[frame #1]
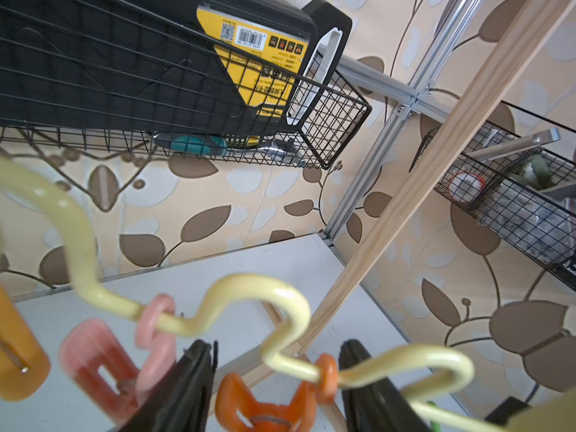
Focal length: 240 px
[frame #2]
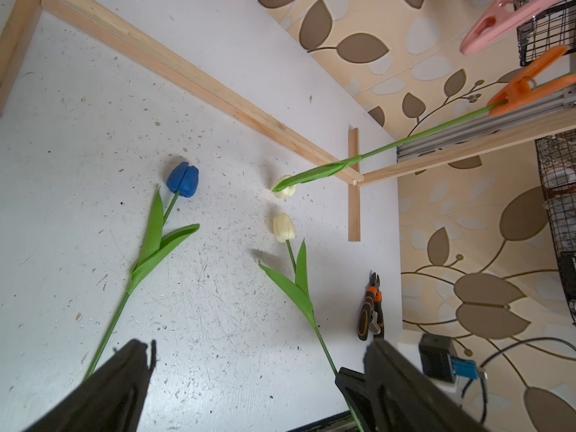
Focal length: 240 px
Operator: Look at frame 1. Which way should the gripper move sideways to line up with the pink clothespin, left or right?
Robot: left
